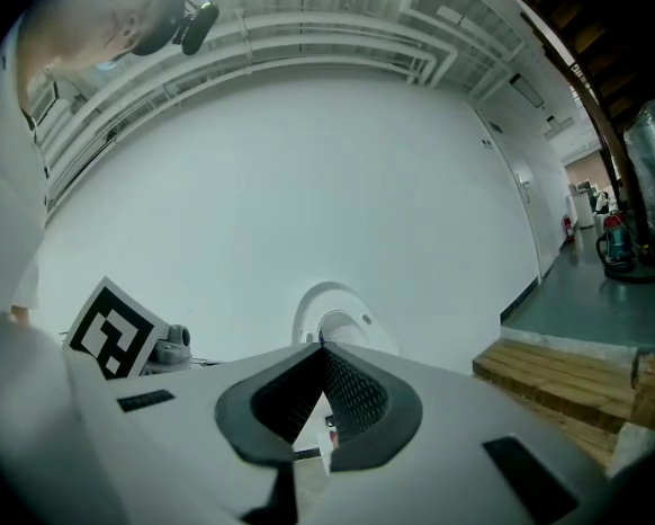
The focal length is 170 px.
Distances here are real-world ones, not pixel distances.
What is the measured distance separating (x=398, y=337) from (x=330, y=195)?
817 millimetres

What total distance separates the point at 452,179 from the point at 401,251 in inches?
29.06

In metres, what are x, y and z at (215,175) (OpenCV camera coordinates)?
(-0.640, -0.501, 0.796)

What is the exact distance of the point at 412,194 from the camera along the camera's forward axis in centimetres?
91.1

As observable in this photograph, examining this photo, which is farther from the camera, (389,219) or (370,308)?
(389,219)

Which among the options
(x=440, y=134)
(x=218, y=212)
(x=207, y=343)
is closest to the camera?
(x=207, y=343)

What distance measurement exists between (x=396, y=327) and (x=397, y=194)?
28.64 inches

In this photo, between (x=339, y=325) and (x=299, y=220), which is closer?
(x=339, y=325)

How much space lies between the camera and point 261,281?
759 mm

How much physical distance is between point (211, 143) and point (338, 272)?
44.68 inches

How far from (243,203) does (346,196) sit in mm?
539

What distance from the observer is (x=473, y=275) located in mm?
899

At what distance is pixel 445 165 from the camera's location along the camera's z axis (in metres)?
0.985

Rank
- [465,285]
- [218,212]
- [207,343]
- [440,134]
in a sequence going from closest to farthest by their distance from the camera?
[207,343]
[218,212]
[465,285]
[440,134]

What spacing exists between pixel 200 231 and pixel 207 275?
0.238m

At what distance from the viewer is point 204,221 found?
2.494 feet

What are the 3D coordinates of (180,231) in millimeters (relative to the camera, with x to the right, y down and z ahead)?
(-799, -167, 737)

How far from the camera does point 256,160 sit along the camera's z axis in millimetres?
832

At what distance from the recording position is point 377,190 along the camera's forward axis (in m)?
0.885

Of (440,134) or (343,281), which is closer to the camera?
(343,281)

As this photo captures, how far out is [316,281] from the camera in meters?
0.787

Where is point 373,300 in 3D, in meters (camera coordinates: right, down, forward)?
(0.223, 0.184, 0.806)

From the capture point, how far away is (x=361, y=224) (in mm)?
848
